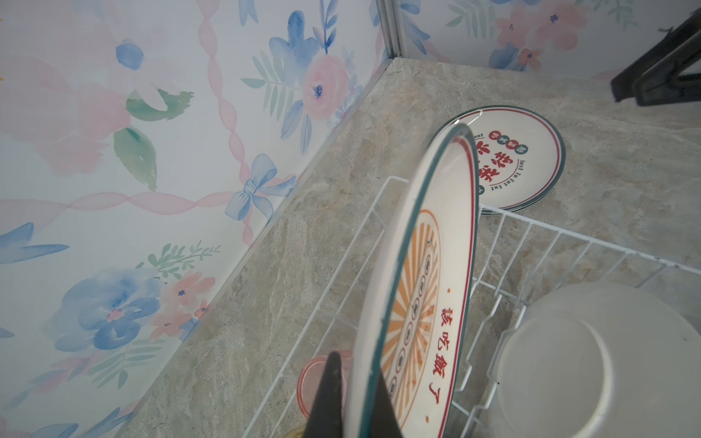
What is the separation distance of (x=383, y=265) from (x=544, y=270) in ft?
1.244

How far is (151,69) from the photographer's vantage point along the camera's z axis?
13.33 inches

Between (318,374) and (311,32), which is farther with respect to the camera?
(311,32)

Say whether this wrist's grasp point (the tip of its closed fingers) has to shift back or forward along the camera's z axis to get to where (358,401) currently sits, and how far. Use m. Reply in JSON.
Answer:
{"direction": "back", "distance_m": 0.030}

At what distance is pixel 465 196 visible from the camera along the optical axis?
176 mm

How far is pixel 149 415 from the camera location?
47.3 cm

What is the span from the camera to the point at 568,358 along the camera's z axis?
209 mm

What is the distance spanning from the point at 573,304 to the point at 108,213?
23.12 inches

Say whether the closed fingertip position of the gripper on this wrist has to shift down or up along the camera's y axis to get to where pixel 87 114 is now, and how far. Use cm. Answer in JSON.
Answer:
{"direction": "up", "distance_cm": 18.2}

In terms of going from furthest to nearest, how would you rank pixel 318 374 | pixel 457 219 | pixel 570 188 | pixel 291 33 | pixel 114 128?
pixel 291 33
pixel 570 188
pixel 114 128
pixel 318 374
pixel 457 219

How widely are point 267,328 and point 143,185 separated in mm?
300

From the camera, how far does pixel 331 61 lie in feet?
1.797

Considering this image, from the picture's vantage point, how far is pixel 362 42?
0.591 meters

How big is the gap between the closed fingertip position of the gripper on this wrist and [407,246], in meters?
0.052

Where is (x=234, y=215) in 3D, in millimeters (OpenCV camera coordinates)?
(-231, -18, 516)

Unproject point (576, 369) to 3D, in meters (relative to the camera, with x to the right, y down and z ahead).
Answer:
(0.187, 0.109, 0.198)

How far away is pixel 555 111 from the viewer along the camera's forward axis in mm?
424

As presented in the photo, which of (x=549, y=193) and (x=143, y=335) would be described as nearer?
(x=549, y=193)

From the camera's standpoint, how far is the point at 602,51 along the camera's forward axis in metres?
0.430

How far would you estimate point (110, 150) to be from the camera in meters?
0.339

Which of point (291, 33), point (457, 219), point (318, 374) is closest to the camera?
point (457, 219)

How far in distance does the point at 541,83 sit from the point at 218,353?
772 mm

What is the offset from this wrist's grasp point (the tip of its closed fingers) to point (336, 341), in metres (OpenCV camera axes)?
(-0.013, 0.127, 0.308)

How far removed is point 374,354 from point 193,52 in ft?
1.529

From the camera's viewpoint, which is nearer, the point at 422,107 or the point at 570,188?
the point at 570,188

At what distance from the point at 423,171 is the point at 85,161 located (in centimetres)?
44.6

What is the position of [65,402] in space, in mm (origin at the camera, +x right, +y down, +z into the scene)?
(-471, 279, 412)
